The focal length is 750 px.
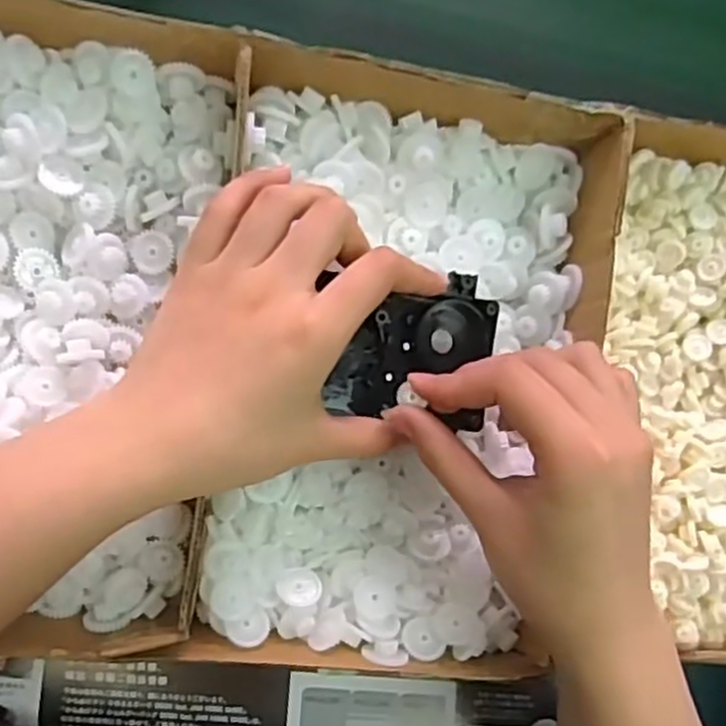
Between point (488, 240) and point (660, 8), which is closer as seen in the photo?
point (488, 240)

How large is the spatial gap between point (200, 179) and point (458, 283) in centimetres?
12.8

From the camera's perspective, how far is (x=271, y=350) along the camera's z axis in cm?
29.0

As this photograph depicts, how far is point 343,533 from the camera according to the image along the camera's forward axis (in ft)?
1.166

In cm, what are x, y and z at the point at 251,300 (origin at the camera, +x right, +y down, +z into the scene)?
(-4.5, -2.2, 30.0)

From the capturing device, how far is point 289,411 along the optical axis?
0.296 meters

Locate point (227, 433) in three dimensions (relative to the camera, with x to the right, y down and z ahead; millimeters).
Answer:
(-53, 29, 285)

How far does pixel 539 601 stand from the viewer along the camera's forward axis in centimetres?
29.5

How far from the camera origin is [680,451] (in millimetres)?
384

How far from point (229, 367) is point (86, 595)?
0.134 metres

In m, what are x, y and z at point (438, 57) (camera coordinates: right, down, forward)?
(0.037, -0.155, 0.432)

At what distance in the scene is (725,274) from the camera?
39.9 centimetres

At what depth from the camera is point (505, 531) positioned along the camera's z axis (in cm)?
29.4

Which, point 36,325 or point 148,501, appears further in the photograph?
point 36,325

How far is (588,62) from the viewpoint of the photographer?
436 millimetres

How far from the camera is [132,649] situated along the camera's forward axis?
304 mm

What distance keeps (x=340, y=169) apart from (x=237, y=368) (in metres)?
0.122

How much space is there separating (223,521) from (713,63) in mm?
358

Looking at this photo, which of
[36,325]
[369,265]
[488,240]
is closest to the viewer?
[369,265]

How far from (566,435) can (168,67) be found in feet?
0.768

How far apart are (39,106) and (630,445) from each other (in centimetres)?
28.6

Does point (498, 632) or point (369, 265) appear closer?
point (369, 265)

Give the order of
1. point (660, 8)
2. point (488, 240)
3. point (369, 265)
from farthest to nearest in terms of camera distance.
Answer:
point (660, 8) → point (488, 240) → point (369, 265)
